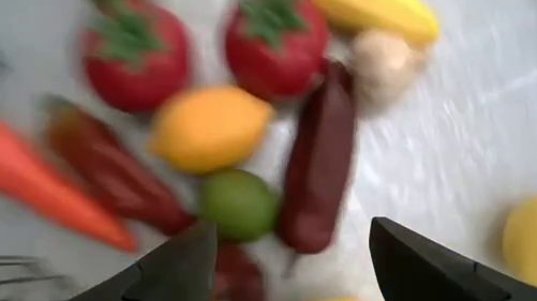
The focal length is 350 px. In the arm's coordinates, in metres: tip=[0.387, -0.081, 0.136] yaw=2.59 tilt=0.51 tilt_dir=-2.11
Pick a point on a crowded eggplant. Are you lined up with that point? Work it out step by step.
Crowded eggplant: pixel (319, 160)
Going straight down, the gripper lands at: (279, 231)
Error right in the image ≈ 0.024 m
Error up in the image ≈ 0.044 m
Image right, in the arm's axes = (cos(yaw), sin(yaw)) = (cos(2.59), sin(2.59)) = (-0.852, 0.524)
Image up, in the arm's axes = (-sin(yaw), cos(yaw)) = (-0.524, -0.852)
Move = error right · image right + error up · image up = 0.024 · (-0.852, 0.524) + 0.044 · (-0.524, -0.852) = (-0.044, -0.025) m
Target = tip + move = (0.387, -0.081) + (-0.044, -0.025) = (0.343, -0.106) m
Distance to move = √((-0.044)² + (-0.025)²) = 0.051 m
Lined up (within 0.02 m)? 0.051 ≥ 0.02, so no
